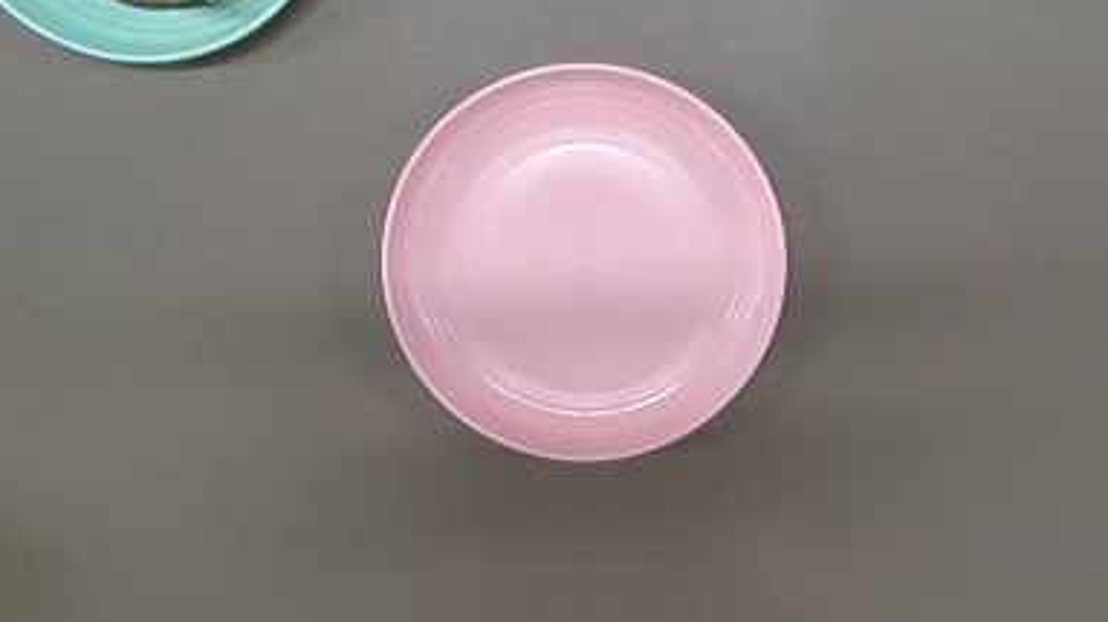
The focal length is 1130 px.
**Question:** Is the width of the pink plate above 0.12 m? Answer in JSON.
**Answer:** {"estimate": true}

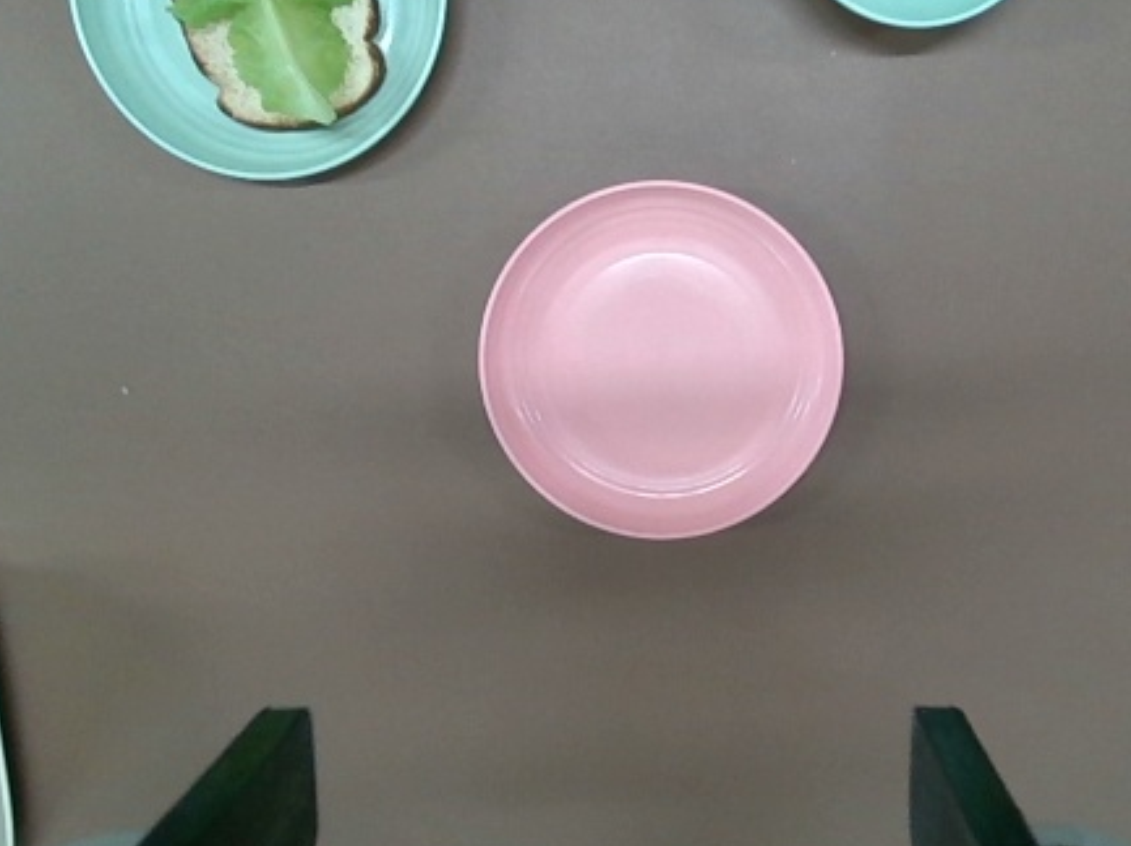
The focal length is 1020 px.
**Question:** Is the width of the plate seen at (662,356) above 0.09 m? Answer in JSON.
**Answer:** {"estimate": true}

